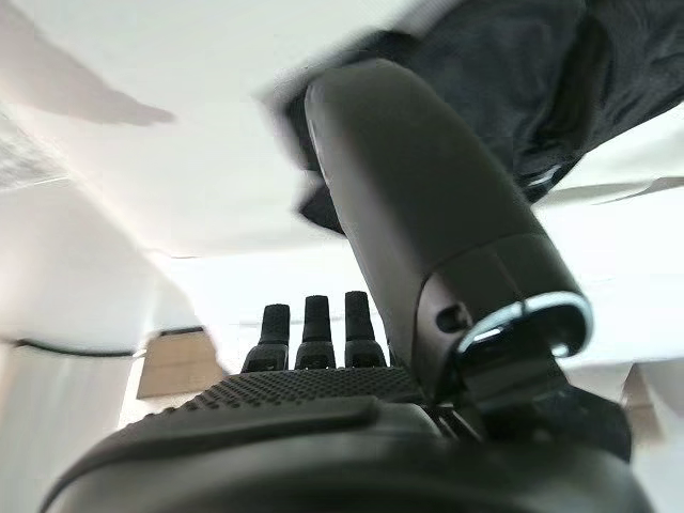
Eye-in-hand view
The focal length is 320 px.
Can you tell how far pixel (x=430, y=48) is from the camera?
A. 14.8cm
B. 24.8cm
B.
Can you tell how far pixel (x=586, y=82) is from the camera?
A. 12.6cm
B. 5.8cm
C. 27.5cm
C.
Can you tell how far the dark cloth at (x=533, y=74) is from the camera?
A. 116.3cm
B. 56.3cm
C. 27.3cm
C.
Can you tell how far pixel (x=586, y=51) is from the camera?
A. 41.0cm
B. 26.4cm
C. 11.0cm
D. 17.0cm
B.
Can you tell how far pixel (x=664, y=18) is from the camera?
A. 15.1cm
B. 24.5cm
B.
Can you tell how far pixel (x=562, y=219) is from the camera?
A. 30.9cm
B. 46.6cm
B.
